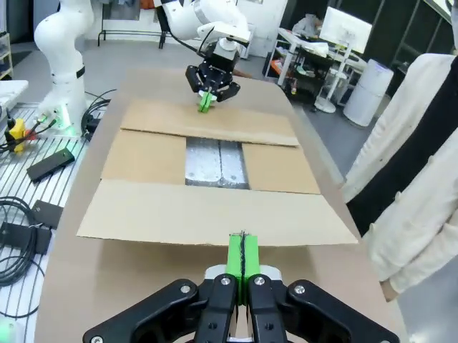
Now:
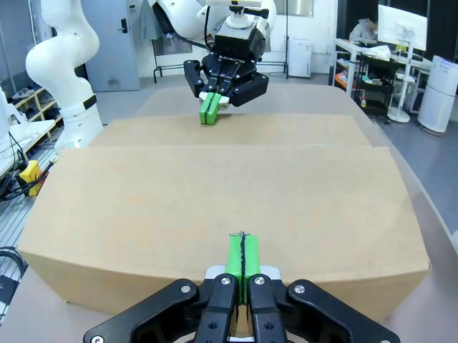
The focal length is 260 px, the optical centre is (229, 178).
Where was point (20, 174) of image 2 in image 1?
[9, 131]
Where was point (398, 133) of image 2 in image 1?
[323, 123]
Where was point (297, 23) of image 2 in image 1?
[245, 7]
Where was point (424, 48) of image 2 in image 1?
[361, 51]
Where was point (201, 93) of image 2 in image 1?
[200, 91]
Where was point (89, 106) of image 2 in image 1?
[79, 76]
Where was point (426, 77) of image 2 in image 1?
[358, 76]
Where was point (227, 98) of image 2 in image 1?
[215, 97]
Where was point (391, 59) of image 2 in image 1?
[328, 56]
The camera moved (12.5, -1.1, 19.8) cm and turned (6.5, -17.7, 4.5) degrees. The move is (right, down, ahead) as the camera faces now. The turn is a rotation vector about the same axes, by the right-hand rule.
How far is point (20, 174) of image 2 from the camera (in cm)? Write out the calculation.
In image 1: (9, 131)
Lens distortion: too large to triangulate
Estimated depth ≈ 56.5 cm
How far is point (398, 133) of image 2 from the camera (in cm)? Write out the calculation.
In image 1: (323, 123)
Lens distortion: too large to triangulate
Estimated depth ≈ 225.5 cm
